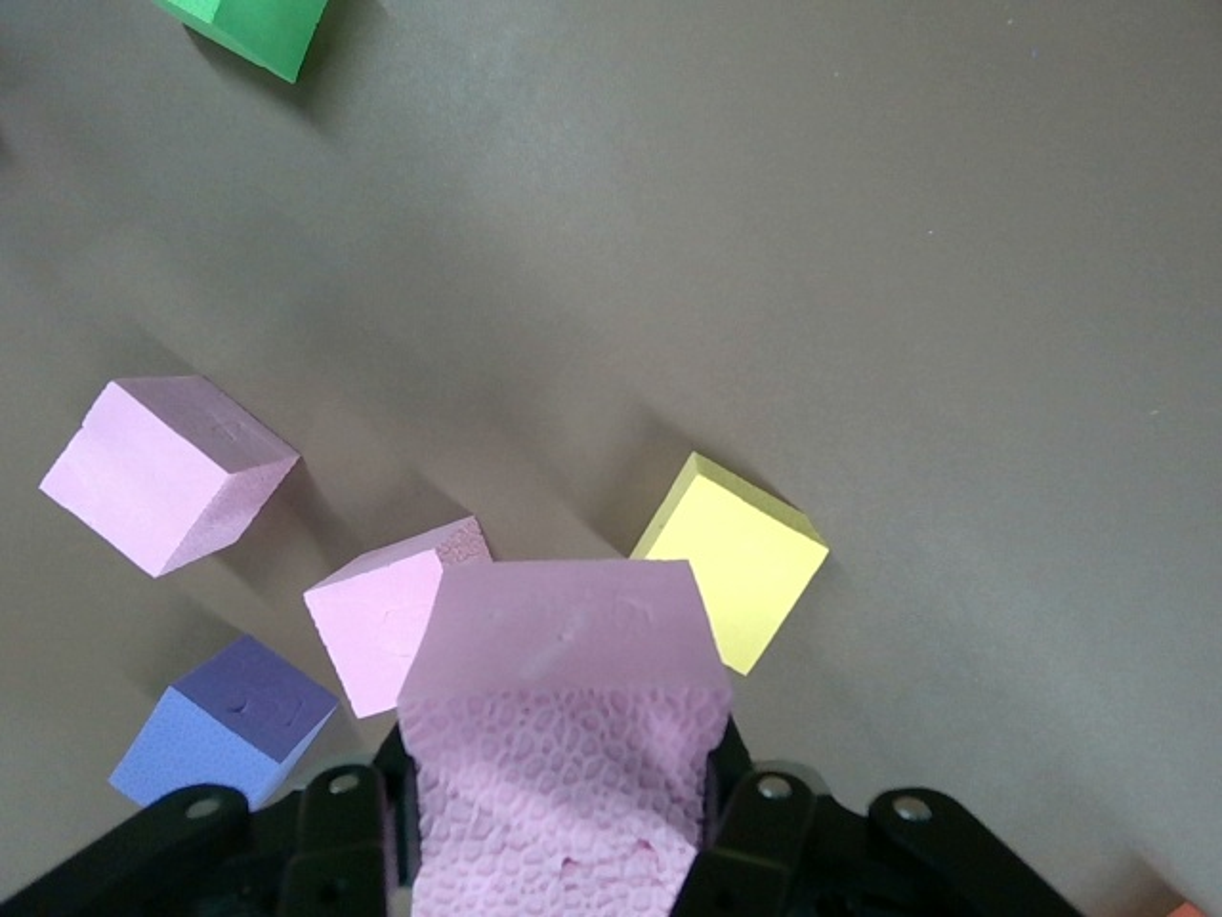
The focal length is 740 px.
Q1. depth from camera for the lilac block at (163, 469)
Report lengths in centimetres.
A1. 30.5 centimetres

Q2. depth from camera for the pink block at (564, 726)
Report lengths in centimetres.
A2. 12.4 centimetres

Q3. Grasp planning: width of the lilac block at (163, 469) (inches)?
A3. 3.4 inches

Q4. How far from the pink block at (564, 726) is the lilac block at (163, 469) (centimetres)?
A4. 25.9 centimetres

